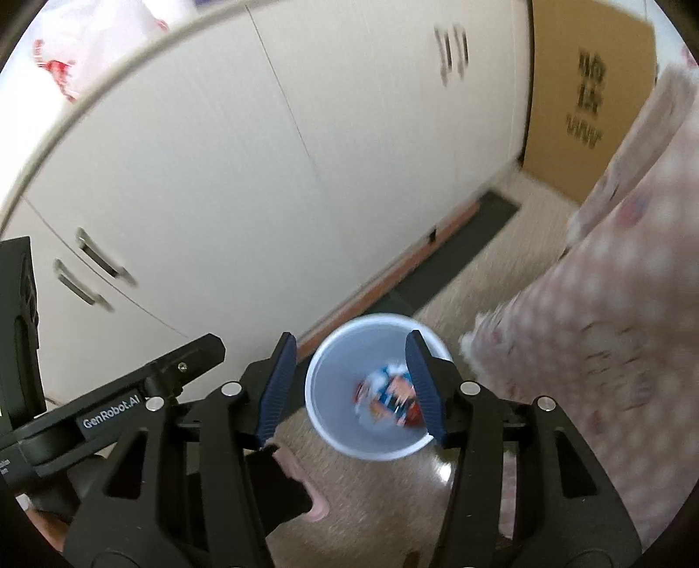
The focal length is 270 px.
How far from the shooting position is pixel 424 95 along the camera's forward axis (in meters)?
0.45

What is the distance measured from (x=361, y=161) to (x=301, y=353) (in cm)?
53.9

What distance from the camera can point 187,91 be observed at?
22.4 centimetres

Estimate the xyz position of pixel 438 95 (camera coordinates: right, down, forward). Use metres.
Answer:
(0.186, -0.372, 0.466)

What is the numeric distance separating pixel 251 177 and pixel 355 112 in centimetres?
20.1

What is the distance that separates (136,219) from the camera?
0.27m

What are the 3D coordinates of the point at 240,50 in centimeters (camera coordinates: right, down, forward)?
(-13.7, -27.1, 22.8)

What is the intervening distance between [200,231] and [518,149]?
3.661 ft

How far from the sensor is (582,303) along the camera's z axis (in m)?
0.12

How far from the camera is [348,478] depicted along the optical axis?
514mm

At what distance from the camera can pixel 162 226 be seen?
30.5 cm

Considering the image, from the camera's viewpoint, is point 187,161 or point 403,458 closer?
point 187,161

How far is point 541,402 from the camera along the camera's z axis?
0.201 ft

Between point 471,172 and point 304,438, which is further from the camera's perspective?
point 471,172

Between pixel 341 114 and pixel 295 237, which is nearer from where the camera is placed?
pixel 341 114

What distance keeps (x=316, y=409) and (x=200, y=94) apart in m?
0.50

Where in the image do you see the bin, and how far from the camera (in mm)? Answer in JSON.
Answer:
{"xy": [332, 420], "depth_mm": 444}

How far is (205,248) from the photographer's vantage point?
37.4 cm
